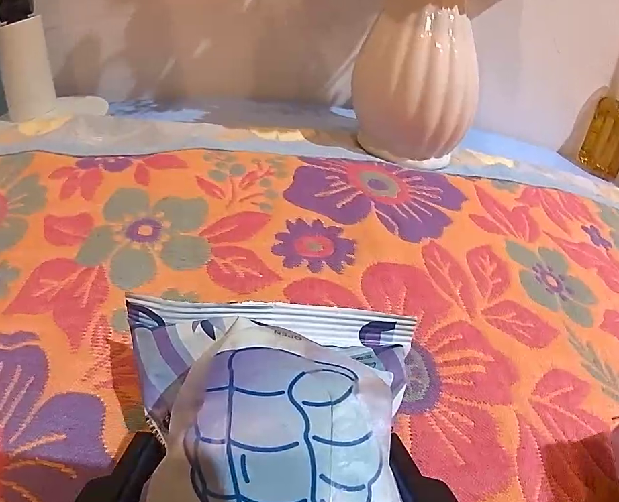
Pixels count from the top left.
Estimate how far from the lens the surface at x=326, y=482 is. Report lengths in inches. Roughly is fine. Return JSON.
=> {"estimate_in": 3}
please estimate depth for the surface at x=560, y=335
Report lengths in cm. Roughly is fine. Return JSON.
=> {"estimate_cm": 17}
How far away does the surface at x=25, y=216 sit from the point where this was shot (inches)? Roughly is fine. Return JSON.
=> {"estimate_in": 7}
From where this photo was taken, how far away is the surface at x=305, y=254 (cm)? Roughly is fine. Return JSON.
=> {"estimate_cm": 19}
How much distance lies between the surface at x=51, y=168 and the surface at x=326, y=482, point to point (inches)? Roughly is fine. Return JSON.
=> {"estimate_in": 10}
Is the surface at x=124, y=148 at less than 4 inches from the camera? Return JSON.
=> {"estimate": false}
